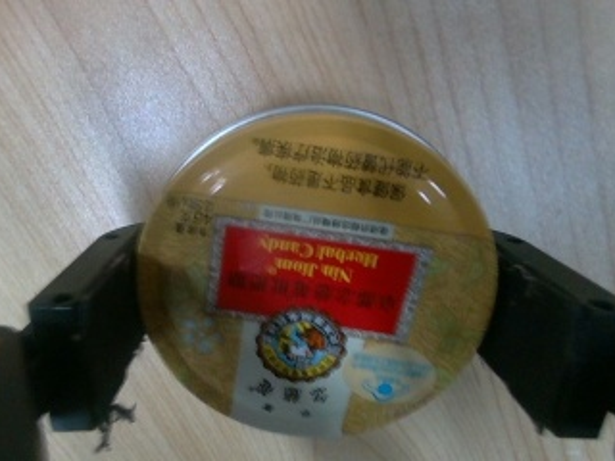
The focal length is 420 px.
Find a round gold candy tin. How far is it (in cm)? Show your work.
Pixel: (318, 269)
Edges: (194, 153), (435, 393)
Size in pixels = sqrt((435 - 194)^2 + (393 - 153)^2) = 340 px
Actual size ≈ 6.5 cm
Distance from the camera = focal length * actual size / size in pixels = 420 * 6.5 / 340 = 8.0 cm
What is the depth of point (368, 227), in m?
0.072
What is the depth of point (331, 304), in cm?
7.7
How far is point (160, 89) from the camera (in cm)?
9.3
